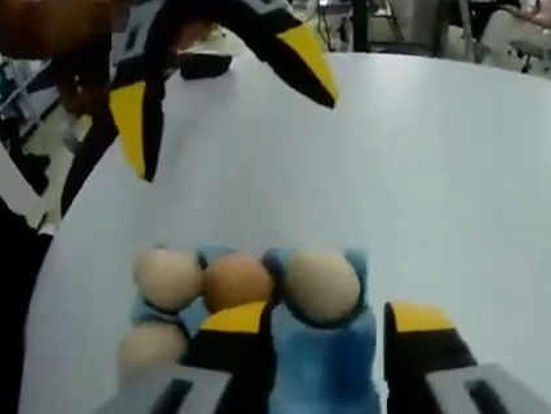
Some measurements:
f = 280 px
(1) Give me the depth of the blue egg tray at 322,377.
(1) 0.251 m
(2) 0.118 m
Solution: (2) 0.118 m
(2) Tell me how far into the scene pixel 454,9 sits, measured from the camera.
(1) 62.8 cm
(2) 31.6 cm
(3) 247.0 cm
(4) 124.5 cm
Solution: (4) 124.5 cm
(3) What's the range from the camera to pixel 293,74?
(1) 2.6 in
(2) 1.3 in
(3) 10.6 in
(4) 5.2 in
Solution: (4) 5.2 in
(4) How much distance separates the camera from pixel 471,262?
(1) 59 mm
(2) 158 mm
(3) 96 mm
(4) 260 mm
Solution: (2) 158 mm
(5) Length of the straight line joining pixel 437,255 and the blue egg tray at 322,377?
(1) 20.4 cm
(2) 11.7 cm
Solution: (2) 11.7 cm
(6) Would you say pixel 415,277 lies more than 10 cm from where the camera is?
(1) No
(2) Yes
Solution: (2) Yes
